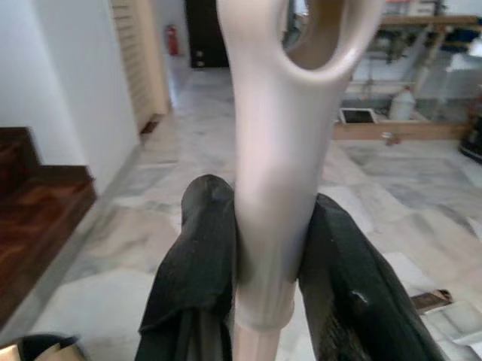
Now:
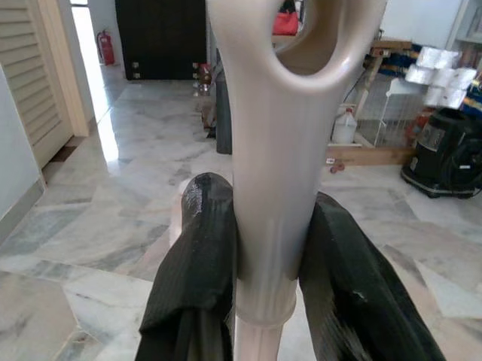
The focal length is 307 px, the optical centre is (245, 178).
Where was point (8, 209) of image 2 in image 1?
[122, 163]
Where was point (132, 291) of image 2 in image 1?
hidden
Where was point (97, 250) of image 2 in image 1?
hidden
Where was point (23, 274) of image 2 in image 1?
[138, 208]
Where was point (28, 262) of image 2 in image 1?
[140, 201]
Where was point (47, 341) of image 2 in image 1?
[164, 250]
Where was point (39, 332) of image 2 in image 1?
[157, 245]
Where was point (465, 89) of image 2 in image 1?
out of view
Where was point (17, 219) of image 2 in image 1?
[126, 172]
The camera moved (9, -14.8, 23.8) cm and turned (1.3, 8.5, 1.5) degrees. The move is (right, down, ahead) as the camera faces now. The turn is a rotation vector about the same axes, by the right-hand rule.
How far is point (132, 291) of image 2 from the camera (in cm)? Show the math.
Same point in image 1: hidden, so can't triangulate
Depth by eye ≈ 100.7 cm
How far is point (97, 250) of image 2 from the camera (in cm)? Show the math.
Same point in image 1: hidden, so can't triangulate
Depth by eye ≈ 116.1 cm
